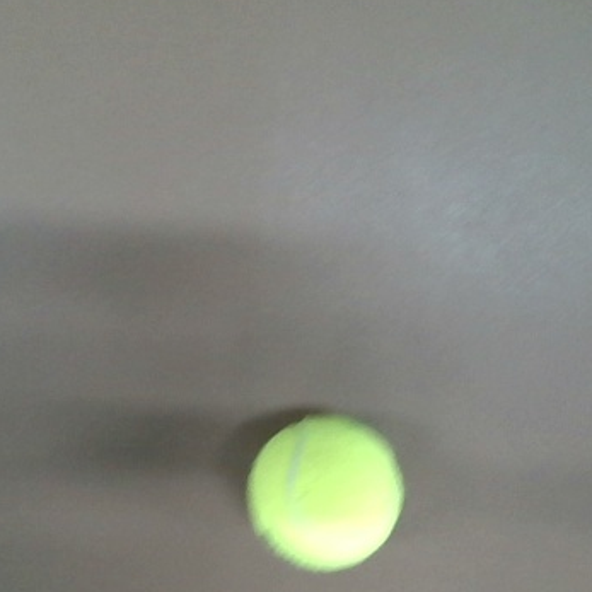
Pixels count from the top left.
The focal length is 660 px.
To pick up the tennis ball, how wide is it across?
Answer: ~68 millimetres.
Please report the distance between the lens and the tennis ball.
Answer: ~272 millimetres.
